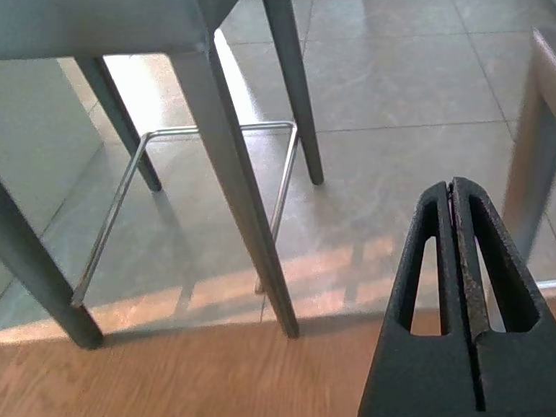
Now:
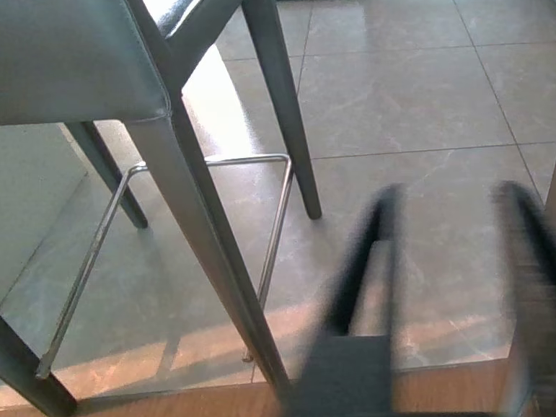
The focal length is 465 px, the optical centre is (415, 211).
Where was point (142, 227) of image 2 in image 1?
[156, 190]
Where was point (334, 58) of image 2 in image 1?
[335, 42]
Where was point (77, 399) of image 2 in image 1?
[103, 333]
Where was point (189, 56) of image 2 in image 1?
[222, 4]
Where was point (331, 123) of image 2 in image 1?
[332, 101]
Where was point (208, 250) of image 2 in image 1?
[232, 178]
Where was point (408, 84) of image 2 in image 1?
[405, 66]
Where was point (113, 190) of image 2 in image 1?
[132, 152]
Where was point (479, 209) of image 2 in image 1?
[469, 177]
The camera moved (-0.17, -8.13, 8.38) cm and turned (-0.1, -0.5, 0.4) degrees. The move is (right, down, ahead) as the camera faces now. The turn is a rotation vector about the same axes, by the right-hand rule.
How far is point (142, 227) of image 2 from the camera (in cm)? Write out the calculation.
Same point in image 1: (156, 190)
Lens distortion: small
With the camera's turn undone = (156, 190) rotated by (0.1, 0.5, -0.4) degrees = (161, 191)
Parallax in y = 191 - 227 = -36 px
Pixels from centre = 191 - 211 = -20 px
Depth = (focal length * move down - pixels from centre * move ahead) / parallax = (465 * (-8.13) - (-20) * 8.38) / (-36) = (-3780.45 - (-167.6)) / (-36) = -3612.85 / (-36) = 100.4 cm
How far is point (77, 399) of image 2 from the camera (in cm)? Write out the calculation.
Same point in image 1: (103, 333)
Lens distortion: small
With the camera's turn undone = (103, 333) rotated by (0.1, 0.5, -0.4) degrees = (110, 334)
Parallax in y = 334 - 399 = -65 px
Pixels from centre = 334 - 211 = 123 px
Depth = (focal length * move down - pixels from centre * move ahead) / parallax = (465 * (-8.13) - 123 * 8.38) / (-65) = (-3780.45 - 1030.74) / (-65) = -4811.19 / (-65) = 74.0 cm
